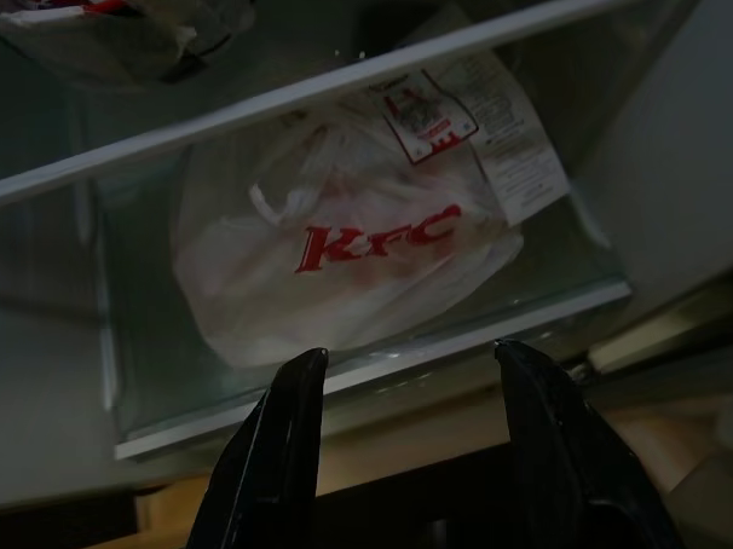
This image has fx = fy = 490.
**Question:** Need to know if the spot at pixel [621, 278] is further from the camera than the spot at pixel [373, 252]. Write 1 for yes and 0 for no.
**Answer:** 1

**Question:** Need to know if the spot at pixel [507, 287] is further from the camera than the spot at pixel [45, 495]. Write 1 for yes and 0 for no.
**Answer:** 1

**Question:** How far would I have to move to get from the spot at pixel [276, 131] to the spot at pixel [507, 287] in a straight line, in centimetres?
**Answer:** 19.0

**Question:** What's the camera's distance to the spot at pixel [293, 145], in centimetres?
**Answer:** 26.8

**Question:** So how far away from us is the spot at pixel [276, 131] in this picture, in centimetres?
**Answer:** 27.1

